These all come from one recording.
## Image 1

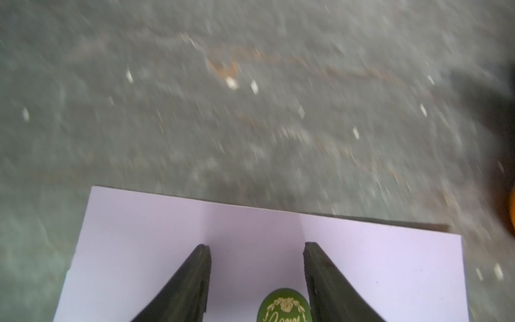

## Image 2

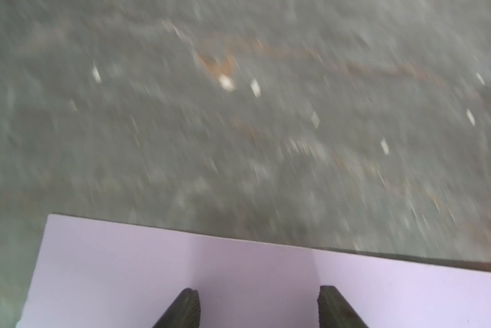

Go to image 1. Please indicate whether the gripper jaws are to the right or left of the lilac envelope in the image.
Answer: right
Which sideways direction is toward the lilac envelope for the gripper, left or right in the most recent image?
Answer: left
